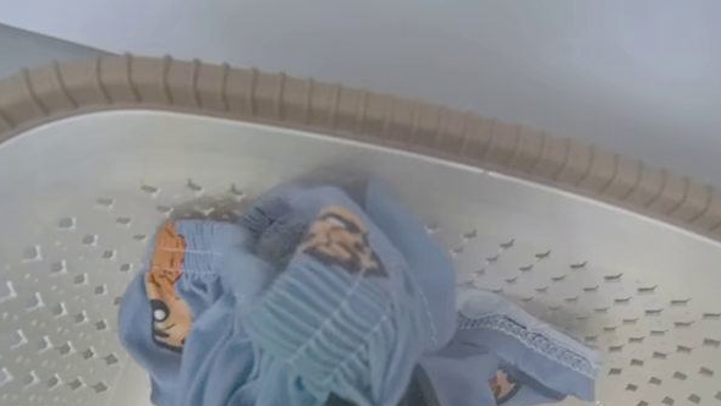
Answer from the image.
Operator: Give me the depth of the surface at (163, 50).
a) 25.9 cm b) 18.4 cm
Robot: a
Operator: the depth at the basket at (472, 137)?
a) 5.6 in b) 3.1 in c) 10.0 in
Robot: a
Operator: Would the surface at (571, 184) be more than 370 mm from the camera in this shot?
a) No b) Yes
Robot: a
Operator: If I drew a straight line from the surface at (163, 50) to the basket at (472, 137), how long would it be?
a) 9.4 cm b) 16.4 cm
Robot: b
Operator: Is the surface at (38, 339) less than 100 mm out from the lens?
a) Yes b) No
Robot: b
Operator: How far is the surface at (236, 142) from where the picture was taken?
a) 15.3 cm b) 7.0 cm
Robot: a
